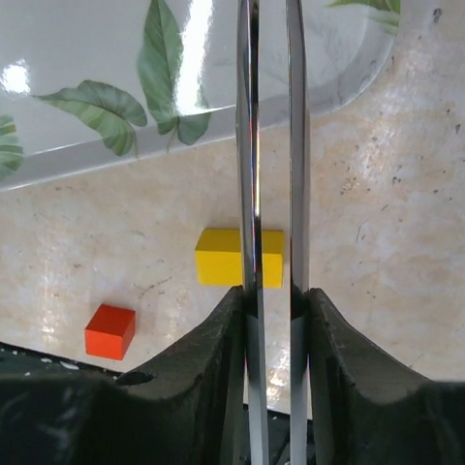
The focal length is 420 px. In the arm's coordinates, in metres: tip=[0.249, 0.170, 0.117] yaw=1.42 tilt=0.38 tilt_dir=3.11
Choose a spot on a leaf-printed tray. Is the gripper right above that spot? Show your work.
Leaf-printed tray: at (41, 89)
Where the gripper would land: (291, 186)
Error right in the picture ~ -0.127 m
Error up in the picture ~ 0.052 m
Picture right, in the arm's axes = (cos(yaw), sin(yaw)) = (cos(1.42), sin(1.42)) = (0.150, 0.989)
Picture up, in the arm's axes = (-sin(yaw), cos(yaw)) = (-0.989, 0.150)
Move = error right * picture right + error up * picture up = -0.127 * (0.150, 0.989) + 0.052 * (-0.989, 0.150) = (-0.070, -0.118) m
Target = tip + move = (0.249, 0.170) + (-0.070, -0.118) = (0.179, 0.052) m
Distance to move = sqrt((-0.070)**2 + (-0.118)**2) = 0.137 m
Lined up (within 0.02 m)? 0.137 >= 0.02, so no
